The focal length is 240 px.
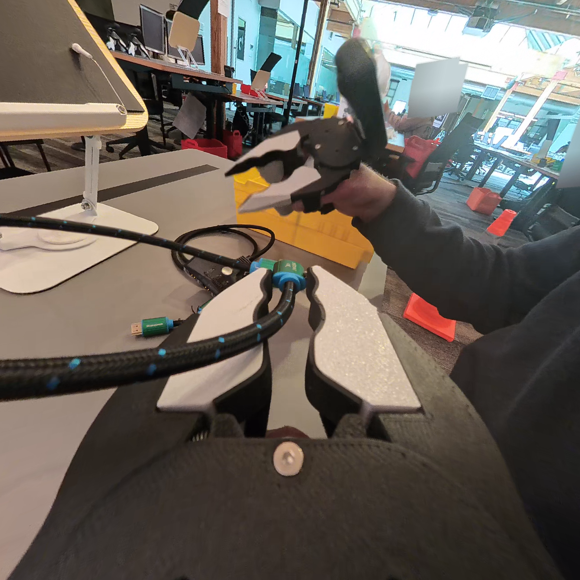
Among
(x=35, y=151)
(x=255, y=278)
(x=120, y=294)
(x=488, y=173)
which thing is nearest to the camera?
(x=255, y=278)

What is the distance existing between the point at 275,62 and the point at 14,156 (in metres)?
2.964

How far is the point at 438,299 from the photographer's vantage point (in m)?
0.381

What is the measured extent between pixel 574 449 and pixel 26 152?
3.633 metres

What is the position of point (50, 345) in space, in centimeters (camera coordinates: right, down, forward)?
(-24.6, 5.7, 25.0)

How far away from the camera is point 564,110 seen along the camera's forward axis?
15.958ft

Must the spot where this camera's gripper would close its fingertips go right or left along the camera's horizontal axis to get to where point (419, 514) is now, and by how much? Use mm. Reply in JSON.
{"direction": "right", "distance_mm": 22}

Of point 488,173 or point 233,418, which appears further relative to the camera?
point 488,173

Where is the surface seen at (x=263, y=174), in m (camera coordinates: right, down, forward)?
(-0.036, -0.154, 0.323)

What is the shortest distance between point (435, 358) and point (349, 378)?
1.480 metres

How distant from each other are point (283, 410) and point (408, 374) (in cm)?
20.5

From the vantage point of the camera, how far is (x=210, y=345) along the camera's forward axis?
6.4 centimetres

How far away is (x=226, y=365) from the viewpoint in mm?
73

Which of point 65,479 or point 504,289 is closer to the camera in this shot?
point 65,479

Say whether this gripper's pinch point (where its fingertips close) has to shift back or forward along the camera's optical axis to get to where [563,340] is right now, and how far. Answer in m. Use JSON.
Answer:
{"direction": "forward", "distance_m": 0.069}

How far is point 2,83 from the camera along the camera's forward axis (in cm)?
24.8

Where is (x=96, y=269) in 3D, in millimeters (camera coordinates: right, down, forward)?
(-273, -29, 343)

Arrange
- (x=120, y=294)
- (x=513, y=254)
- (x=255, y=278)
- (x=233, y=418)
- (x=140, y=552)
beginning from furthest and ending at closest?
1. (x=513, y=254)
2. (x=120, y=294)
3. (x=255, y=278)
4. (x=233, y=418)
5. (x=140, y=552)

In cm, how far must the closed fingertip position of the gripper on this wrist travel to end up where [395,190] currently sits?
26.9

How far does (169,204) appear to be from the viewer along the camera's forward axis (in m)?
0.532

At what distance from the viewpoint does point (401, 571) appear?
0.037m

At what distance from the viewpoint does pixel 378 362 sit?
0.241 ft

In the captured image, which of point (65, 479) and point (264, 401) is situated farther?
point (264, 401)

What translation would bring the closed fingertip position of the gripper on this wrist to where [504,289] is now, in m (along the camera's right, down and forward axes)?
(0.296, 0.010, 0.193)

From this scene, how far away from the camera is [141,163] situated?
2.252 ft

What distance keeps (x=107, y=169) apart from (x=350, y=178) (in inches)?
24.98

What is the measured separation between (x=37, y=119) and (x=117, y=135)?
3.958 m
